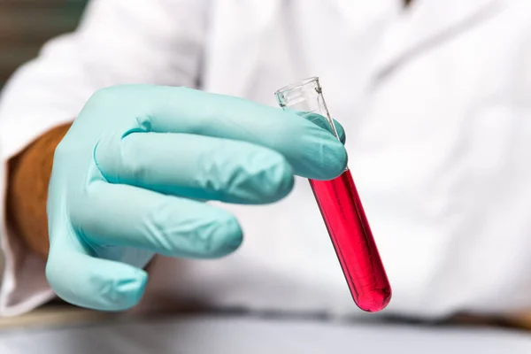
The distance separating the test tube at pixel 342,208 and the test tube rim at pixel 296,85 is roughly 2.0 inches.
The real-world width of the test tube at pixel 342,208 is close to 0.6 inches.
Measured end to end, the test tube at pixel 342,208 is approximately 3.8 inches.
At its longest, the test tube rim at pixel 296,85 measures roughly 0.7 inches.
As far as I can tell, the test tube at pixel 342,208 is 13.3 inches from the camera.
The z-distance from the camera to the test tube rim at pixel 296,85 is 13.2 inches.
